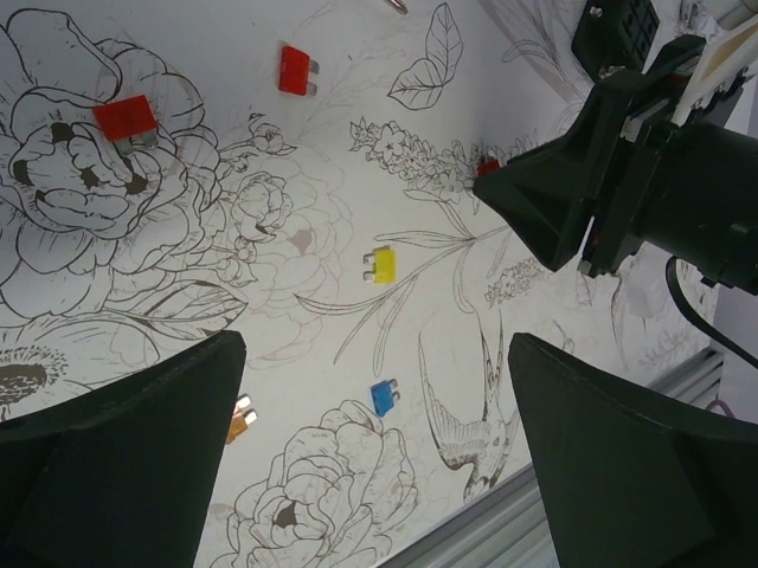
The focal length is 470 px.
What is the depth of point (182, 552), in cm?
10.5
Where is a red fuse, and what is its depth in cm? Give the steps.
Position in the image: (296, 70)
Opposite edges: (296, 93), (301, 51)
Apparent size = sqrt((301 - 296)^2 + (93 - 51)^2) = 42 px
Physical size: about 1.9 cm
Distance = focal length * physical size / apparent size = 470 * 1.9 / 42 = 21.3 cm
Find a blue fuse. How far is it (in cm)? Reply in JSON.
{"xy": [385, 395], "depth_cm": 28.4}
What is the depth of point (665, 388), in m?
0.593
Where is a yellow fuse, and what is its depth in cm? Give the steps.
Position in the image: (383, 263)
Opposite edges: (380, 249), (380, 283)
Apparent size = 283 - 249 = 34 px
Physical size: about 1.9 cm
Distance = focal length * physical size / apparent size = 470 * 1.9 / 34 = 26.3 cm
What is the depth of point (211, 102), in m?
0.191
